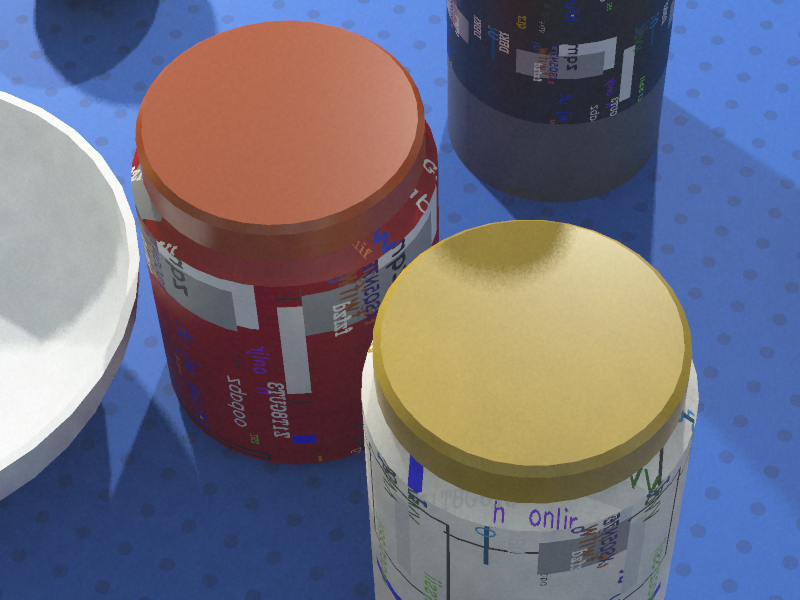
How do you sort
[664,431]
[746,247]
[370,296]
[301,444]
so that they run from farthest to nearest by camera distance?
[746,247] → [301,444] → [370,296] → [664,431]

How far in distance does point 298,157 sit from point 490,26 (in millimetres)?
113

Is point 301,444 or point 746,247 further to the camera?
point 746,247

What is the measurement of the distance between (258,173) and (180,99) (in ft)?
0.120

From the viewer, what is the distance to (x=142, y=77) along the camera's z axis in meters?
0.713

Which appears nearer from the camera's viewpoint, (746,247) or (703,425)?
(703,425)

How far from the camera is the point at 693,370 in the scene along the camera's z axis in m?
0.473

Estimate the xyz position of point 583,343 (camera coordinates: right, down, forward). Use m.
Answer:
(0.043, 0.010, 0.455)

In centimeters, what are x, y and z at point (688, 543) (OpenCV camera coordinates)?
(8.8, 7.4, 58.9)

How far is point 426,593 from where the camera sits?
49.0cm

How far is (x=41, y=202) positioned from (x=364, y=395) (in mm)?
211

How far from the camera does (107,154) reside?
69.1cm

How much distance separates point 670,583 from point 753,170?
0.555 ft

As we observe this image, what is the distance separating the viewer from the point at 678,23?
72.4 cm

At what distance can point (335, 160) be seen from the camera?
1.743 feet

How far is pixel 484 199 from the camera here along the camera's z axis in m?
0.674

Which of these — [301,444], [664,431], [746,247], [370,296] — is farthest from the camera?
[746,247]

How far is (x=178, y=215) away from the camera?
527mm

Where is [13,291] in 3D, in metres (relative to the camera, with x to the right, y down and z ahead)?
(-0.129, -0.003, 0.644)

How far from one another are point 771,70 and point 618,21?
12.2 centimetres

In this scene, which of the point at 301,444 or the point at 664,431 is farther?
the point at 301,444

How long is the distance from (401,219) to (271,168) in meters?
0.039

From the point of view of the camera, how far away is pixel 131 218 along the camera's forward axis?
1.965 feet
